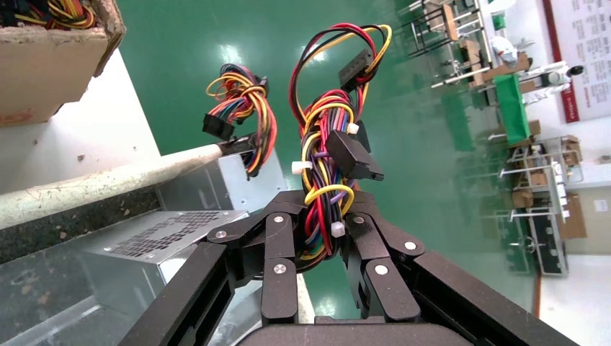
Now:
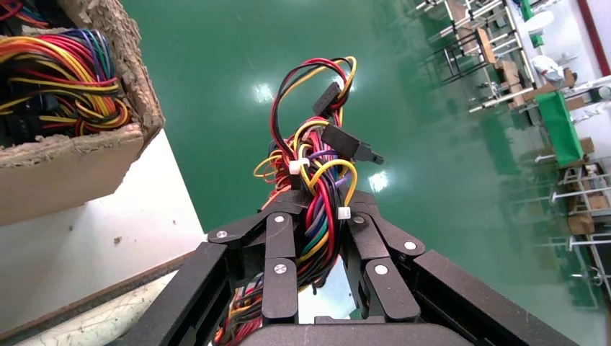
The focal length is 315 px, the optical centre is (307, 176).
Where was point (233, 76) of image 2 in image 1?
[197, 32]
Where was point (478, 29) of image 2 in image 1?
[444, 6]
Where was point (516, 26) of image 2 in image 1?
[479, 5]
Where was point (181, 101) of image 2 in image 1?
[142, 53]
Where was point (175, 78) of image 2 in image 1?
[136, 29]
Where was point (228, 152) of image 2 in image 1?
[191, 109]
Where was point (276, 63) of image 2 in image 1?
[243, 22]
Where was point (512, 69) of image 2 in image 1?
[475, 49]
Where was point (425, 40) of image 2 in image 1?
[394, 12]
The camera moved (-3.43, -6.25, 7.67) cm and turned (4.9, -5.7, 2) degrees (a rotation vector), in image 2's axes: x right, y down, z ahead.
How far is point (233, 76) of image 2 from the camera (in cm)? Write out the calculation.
In image 1: (197, 32)
Lens distortion: small
Without the rotation = (197, 32) rotated by (-4.9, 5.7, -2) degrees = (230, 70)
Shift in y = 70 - 76 = -6 px, too small to triangulate
Depth by eye ≈ 169.3 cm
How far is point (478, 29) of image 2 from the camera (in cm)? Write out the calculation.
In image 1: (444, 6)
Lens distortion: small
Without the rotation = (444, 6) rotated by (-4.9, 5.7, -2) degrees = (470, 27)
Shift in x = 470 - 478 = -8 px, too small to triangulate
Depth by eye ≈ 331.7 cm
